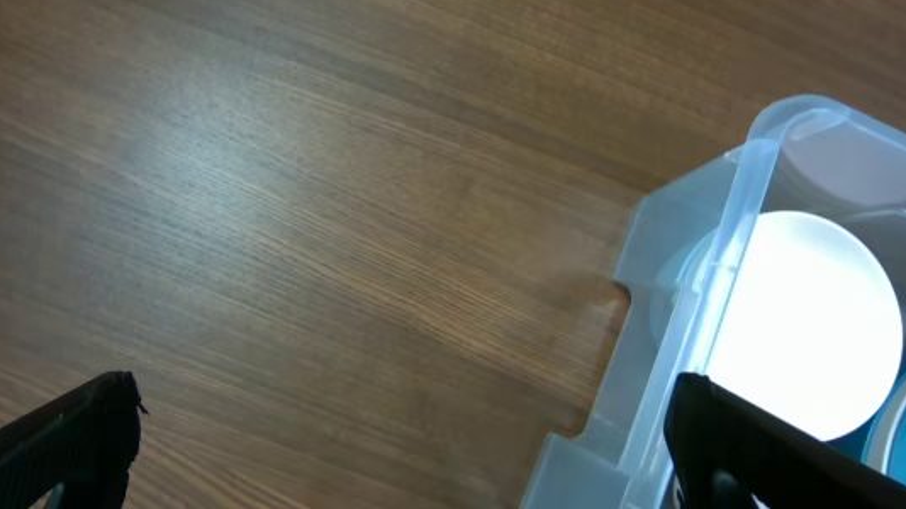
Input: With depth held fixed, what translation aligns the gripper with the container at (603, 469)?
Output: Move the gripper 87 millimetres to the right and 138 millimetres down.
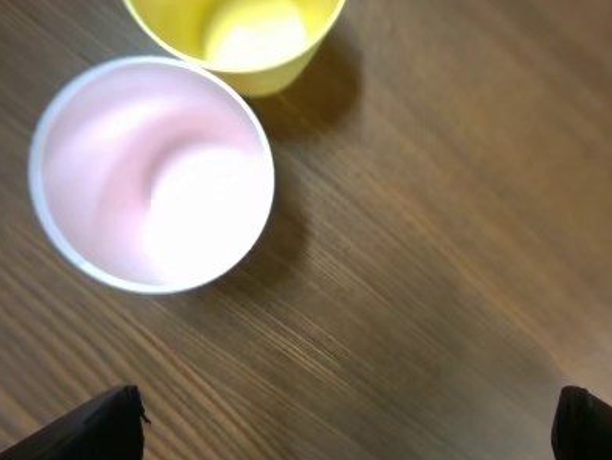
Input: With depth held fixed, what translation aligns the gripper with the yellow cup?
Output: Move the gripper 56 millimetres to the left and 62 millimetres up.
